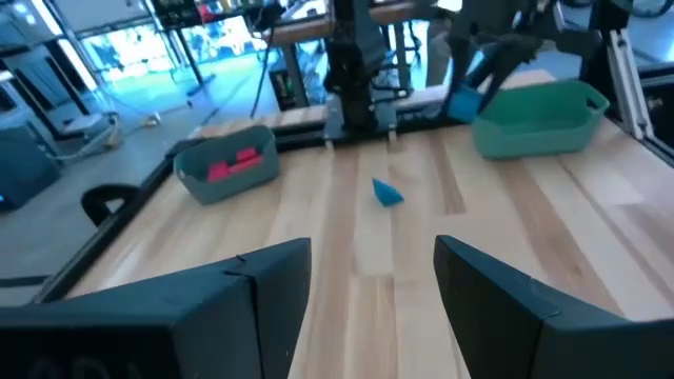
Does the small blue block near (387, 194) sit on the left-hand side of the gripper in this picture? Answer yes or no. No
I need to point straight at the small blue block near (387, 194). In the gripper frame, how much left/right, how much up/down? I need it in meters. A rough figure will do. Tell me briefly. Move the gripper 0.05 m right and 0.09 m down.
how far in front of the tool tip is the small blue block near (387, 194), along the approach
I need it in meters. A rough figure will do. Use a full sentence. Measured along the approach axis, the fingertips are short of the small blue block near (387, 194) by 0.31 m.
